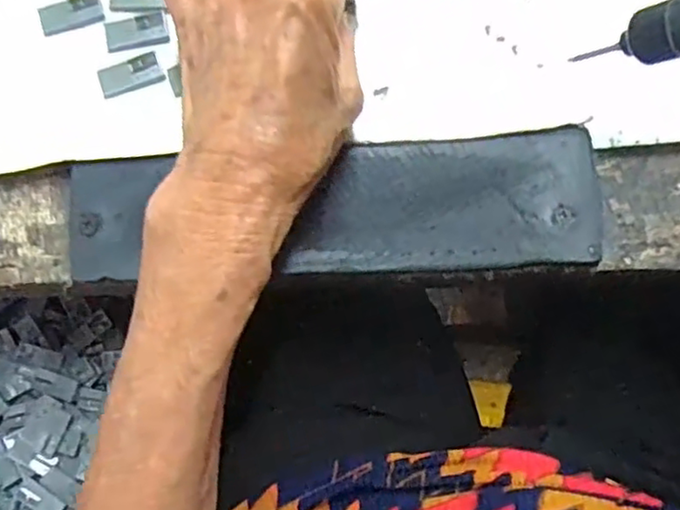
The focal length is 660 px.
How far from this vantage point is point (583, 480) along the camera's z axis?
1.057 ft

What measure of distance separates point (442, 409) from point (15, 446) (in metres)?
0.254

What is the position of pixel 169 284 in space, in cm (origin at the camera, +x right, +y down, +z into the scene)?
(-5.7, 1.0, 21.7)

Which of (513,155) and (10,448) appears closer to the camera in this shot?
(513,155)

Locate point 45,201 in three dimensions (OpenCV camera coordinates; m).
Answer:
(-0.125, -0.023, 0.274)

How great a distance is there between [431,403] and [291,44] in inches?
9.86

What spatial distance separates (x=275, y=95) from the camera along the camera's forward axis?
210 mm

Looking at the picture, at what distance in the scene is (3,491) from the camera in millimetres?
376

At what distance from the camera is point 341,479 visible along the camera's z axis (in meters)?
0.332

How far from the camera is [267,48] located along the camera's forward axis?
0.690 ft

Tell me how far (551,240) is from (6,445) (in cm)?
32.8

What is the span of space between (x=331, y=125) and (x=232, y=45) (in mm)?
43

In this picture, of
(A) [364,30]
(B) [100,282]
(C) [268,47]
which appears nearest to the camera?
(C) [268,47]

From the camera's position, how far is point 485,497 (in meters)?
0.292

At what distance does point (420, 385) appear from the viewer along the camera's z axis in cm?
39.5

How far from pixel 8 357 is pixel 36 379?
0.078ft

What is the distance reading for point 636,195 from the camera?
0.927 feet

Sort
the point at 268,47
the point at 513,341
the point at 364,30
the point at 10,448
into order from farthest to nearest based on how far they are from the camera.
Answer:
the point at 513,341, the point at 10,448, the point at 364,30, the point at 268,47

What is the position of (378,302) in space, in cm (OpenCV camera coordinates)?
(2.3, 2.9, 40.1)

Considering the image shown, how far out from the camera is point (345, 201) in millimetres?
265

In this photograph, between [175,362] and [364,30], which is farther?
[364,30]

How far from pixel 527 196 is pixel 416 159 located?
1.86 inches
